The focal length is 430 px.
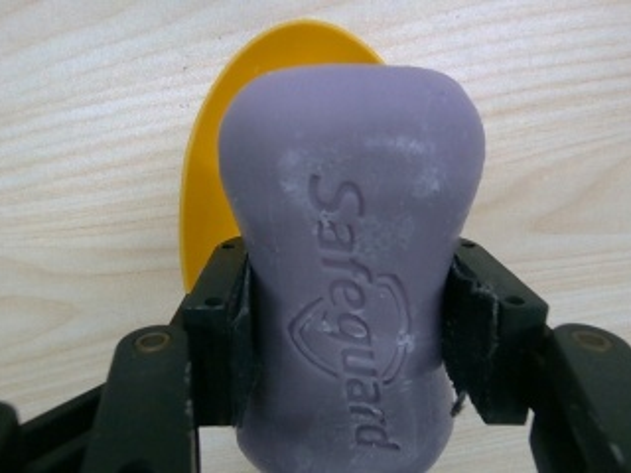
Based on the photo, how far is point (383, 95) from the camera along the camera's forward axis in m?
0.071

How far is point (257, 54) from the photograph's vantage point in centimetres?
11.9

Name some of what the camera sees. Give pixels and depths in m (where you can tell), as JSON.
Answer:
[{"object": "yellow dish", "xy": [217, 158]}, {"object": "purple soap bar", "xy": [353, 257], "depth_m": 0.075}]

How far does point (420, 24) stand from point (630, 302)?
157mm

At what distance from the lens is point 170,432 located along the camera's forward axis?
5.1 cm

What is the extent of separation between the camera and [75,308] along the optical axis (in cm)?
18.0

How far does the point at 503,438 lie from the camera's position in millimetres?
204

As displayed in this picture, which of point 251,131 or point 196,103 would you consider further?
point 196,103

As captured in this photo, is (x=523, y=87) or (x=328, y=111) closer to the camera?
(x=328, y=111)

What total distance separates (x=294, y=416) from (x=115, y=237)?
128mm

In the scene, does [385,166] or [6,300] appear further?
[6,300]

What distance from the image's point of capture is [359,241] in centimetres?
7.4

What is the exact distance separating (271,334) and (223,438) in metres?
0.138

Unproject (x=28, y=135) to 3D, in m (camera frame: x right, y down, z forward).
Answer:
(-0.114, -0.040, 0.168)

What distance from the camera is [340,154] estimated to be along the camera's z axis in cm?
7.0

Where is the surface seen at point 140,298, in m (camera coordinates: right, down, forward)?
(-0.075, 0.027, 0.182)

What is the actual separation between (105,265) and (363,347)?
0.139m

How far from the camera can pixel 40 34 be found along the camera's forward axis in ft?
0.532
